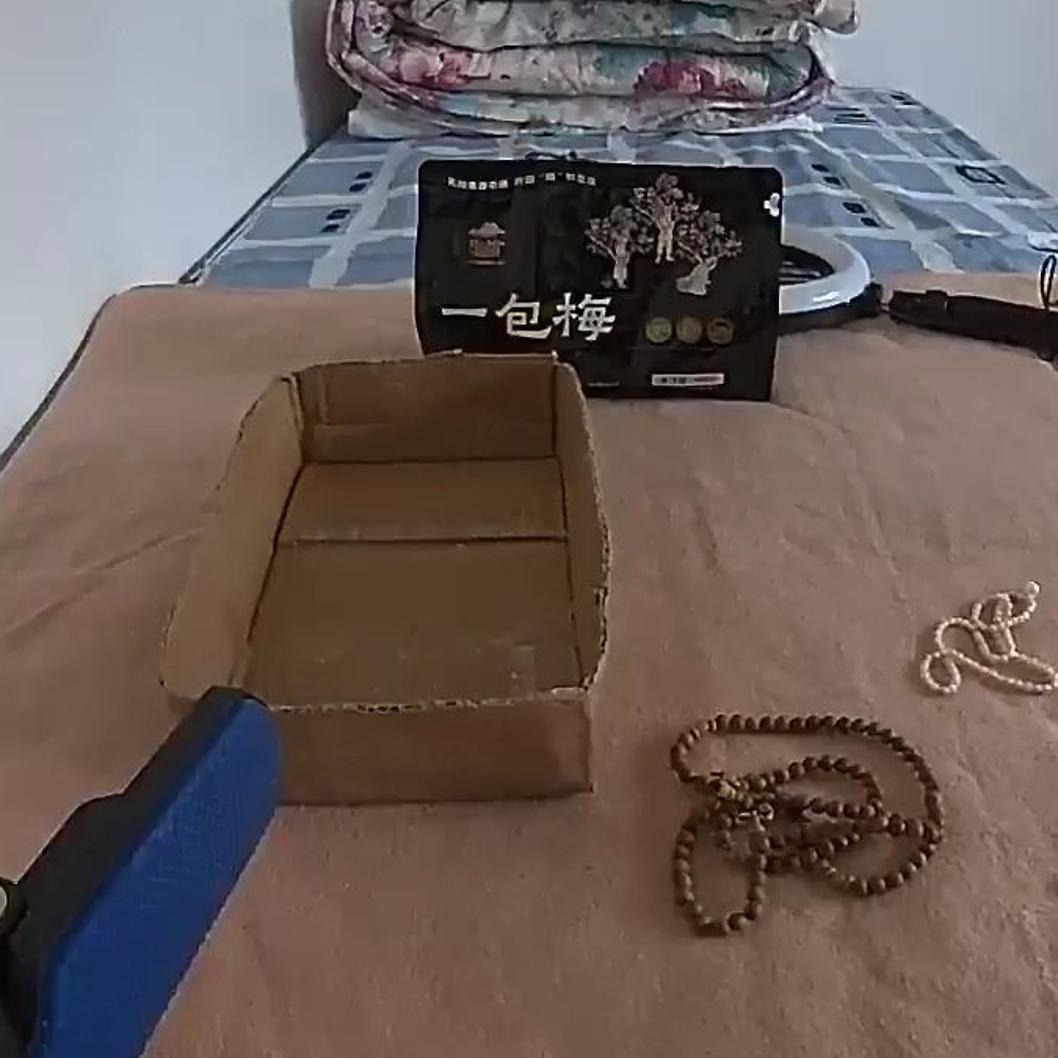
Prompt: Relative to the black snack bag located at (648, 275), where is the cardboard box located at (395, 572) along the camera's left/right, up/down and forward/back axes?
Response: left: 0.121 meters, down: 0.169 meters, back: 0.151 meters

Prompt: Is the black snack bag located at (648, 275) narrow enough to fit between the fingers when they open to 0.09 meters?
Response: no

